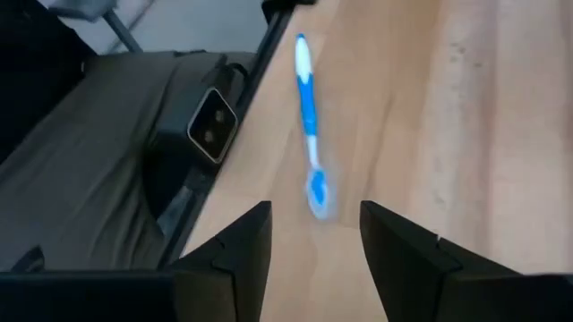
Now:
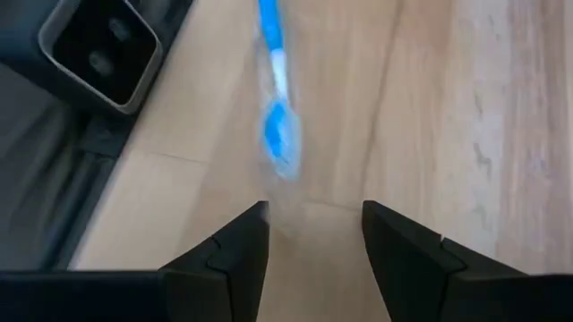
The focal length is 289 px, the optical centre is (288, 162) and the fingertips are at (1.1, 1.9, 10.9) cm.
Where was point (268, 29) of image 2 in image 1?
[307, 121]
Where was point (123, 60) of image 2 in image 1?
[218, 133]
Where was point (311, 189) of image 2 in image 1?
[331, 218]
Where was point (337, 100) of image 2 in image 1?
[349, 161]
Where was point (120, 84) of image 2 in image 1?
[216, 147]
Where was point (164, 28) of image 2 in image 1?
[238, 109]
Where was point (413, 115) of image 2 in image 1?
[396, 172]
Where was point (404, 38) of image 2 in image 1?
[392, 122]
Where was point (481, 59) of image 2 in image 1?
[441, 136]
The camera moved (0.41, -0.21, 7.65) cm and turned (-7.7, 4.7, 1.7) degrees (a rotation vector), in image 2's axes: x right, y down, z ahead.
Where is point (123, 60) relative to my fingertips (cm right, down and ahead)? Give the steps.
In image 1: (218, 133)
Lens distortion: small
Corrected for the turn = (218, 133) rotated by (7.7, -4.7, -1.7) degrees = (189, 94)
Parallax in x = 189 − 123 = 66 px
Pixels from centre = 189 − 288 = -99 px
Depth = (focal length × move right − pixels from centre × move ahead) ÷ parallax = (289 × 0.41 − (-99) × 7.65) ÷ 66 = (118.49 − (-757.35)) ÷ 66 = 875.84 ÷ 66 = 13.3 cm
Right of the camera = (x − centre x) × depth ÷ focal length = (123 − 288) × 13.3 ÷ 289 = -7.6 cm
Down from the camera = (y − centre y) × depth ÷ focal length = (60 − 162) × 13.3 ÷ 289 = -4.7 cm
Offset = (right, down, depth) − fingertips = (-7.6, -4.7, 13.3) − (1.1, 1.9, 10.9) = (-8.7, -6.6, 2.4) cm
If I closed now, would that point be between the fingertips? no
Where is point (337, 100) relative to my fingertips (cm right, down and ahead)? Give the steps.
In image 1: (349, 161)
Lens distortion: small
Corrected for the turn = (349, 161) rotated by (7.7, -4.7, -1.7) degrees = (324, 121)
Parallax in y = 121 − 100 = 21 px
Pixels from centre = 121 − 162 = -41 px
Depth = (focal length × move down − pixels from centre × move ahead) ÷ parallax = (289 × (-0.21) − (-41) × 7.65) ÷ 21 = (-60.69 − (-313.65)) ÷ 21 = 252.96 ÷ 21 = 12.0 cm
Right of the camera = (x − centre x) × depth ÷ focal length = (337 − 288) × 12.0 ÷ 289 = 2.0 cm
Down from the camera = (y − centre y) × depth ÷ focal length = (100 − 162) × 12.0 ÷ 289 = -2.6 cm
Offset = (right, down, depth) − fingertips = (2.0, -2.6, 12.0) − (1.1, 1.9, 10.9) = (0.9, -4.5, 1.1) cm
If I closed now, would that point be between the fingertips? no
